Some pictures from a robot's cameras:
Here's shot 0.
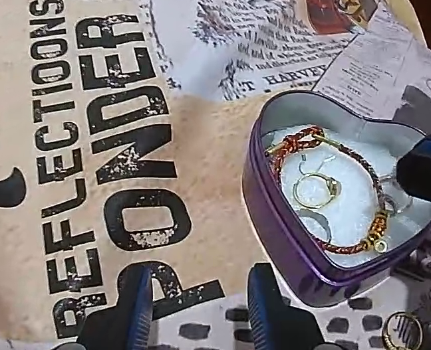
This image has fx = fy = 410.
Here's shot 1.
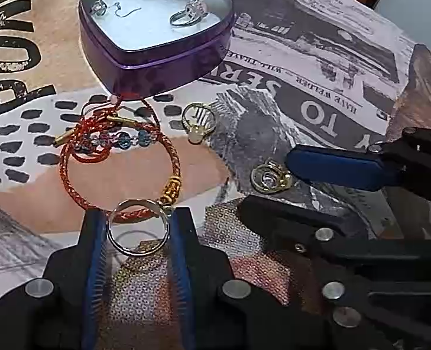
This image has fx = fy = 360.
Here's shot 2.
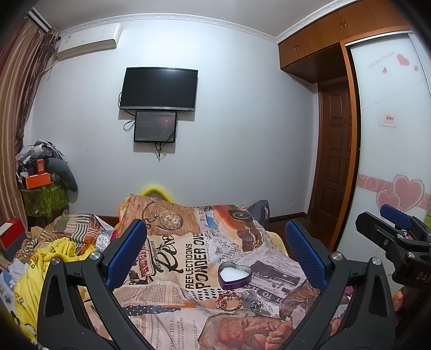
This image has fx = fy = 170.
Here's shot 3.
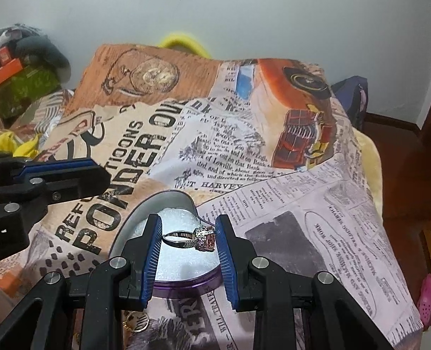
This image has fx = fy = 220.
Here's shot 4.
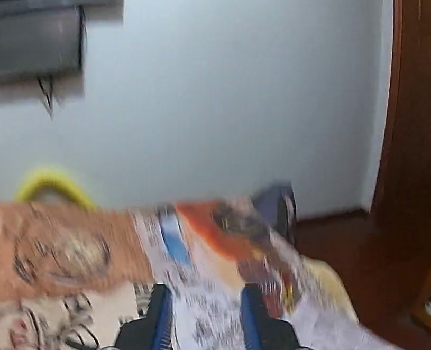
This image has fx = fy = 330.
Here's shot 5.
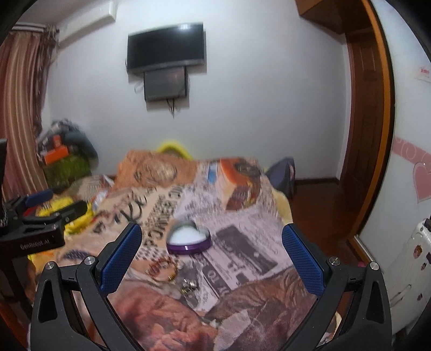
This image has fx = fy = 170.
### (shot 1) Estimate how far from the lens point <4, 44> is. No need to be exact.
19 cm

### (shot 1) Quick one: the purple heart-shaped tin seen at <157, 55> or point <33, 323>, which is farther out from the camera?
the purple heart-shaped tin seen at <157, 55>

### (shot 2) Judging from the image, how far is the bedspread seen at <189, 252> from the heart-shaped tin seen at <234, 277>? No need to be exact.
20 cm

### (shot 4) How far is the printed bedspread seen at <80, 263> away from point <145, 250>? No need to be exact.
18 cm

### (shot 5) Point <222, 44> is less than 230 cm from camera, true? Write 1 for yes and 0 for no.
1

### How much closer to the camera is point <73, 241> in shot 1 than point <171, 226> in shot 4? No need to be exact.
74 cm

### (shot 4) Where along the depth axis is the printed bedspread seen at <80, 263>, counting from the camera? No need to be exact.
62 cm

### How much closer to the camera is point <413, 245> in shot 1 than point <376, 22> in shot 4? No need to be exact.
177 cm

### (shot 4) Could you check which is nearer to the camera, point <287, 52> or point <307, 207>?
point <287, 52>

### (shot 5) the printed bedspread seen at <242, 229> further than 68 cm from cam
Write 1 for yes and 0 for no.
0

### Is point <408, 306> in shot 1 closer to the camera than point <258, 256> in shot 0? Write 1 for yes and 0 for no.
1

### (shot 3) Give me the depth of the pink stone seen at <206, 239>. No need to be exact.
12 cm

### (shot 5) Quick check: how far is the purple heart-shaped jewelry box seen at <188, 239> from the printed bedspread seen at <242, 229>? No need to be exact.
14 cm

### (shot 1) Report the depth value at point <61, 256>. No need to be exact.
9 cm

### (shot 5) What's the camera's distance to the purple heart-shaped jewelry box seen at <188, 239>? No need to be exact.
36 cm

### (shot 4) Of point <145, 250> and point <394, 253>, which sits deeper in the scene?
point <394, 253>

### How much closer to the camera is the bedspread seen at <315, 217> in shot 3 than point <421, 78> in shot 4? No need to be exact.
150 cm

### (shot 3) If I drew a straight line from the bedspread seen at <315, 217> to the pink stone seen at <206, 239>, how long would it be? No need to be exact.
14 cm

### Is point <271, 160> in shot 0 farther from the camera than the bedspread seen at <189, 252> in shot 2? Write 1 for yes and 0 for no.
0

